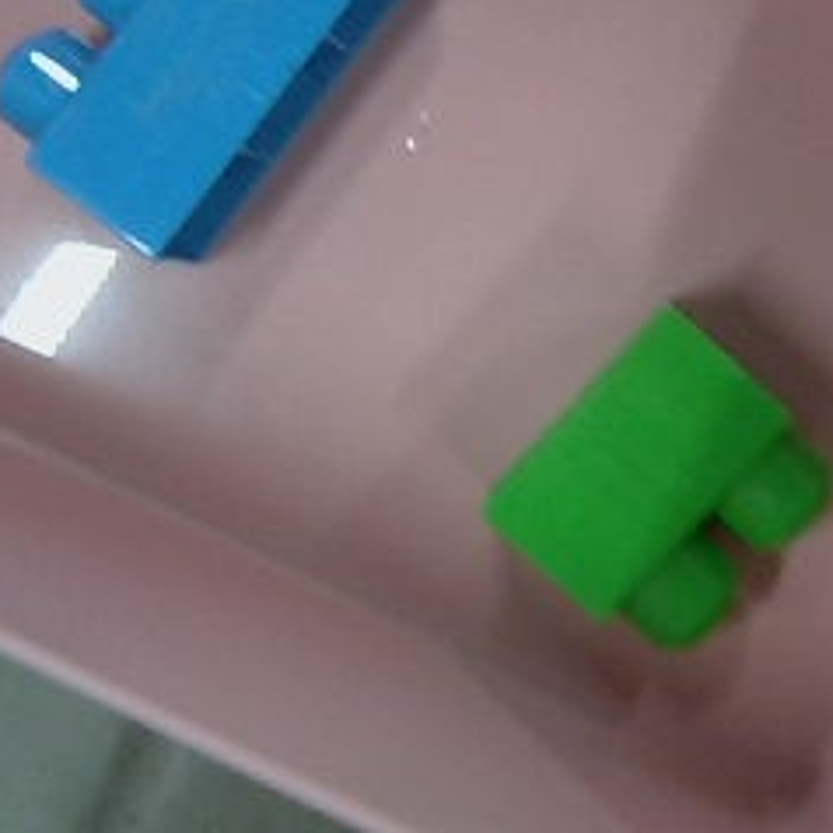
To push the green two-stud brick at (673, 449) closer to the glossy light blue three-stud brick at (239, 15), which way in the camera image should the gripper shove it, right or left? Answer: left
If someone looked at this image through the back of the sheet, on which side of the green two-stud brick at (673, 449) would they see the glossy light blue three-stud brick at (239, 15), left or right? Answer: right
